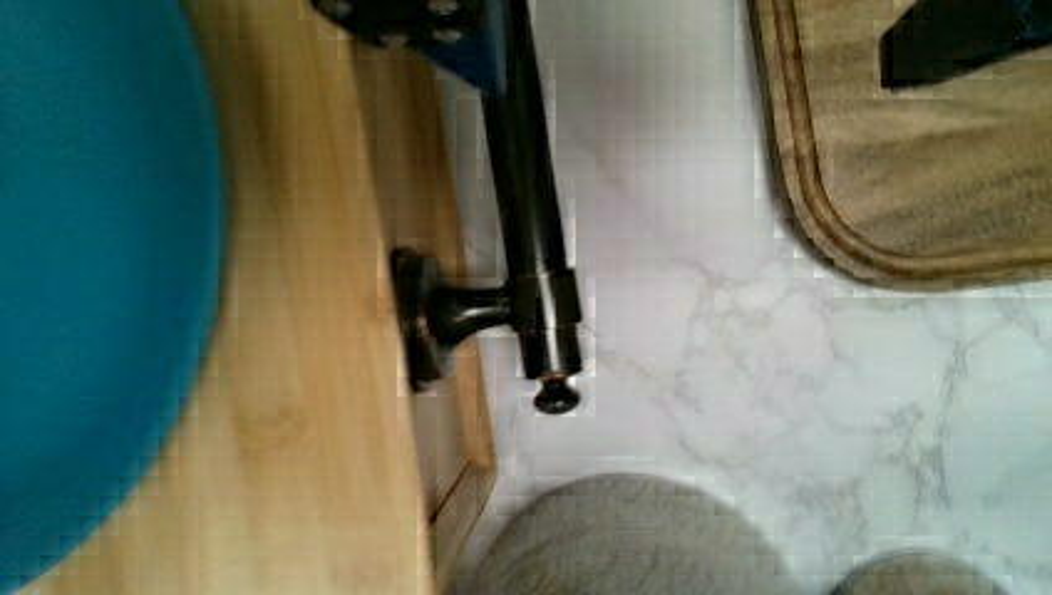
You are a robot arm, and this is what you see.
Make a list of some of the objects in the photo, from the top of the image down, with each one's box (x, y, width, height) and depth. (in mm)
1. blue round plate: [0, 0, 223, 593], 224 mm
2. wooden cutting board: [752, 0, 300, 288], 316 mm
3. round gray coaster: [474, 474, 322, 121], 298 mm

